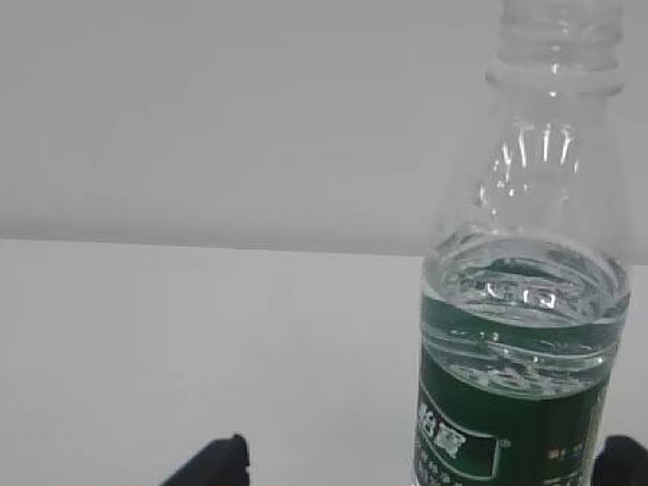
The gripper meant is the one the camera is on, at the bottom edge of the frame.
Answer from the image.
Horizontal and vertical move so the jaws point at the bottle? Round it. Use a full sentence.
The horizontal and vertical correction to target the bottle is 3 cm right and 0 cm up.
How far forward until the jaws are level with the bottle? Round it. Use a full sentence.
Projected onto the approach axis, the distance from the fingertips to the bottle comes to 7 cm.
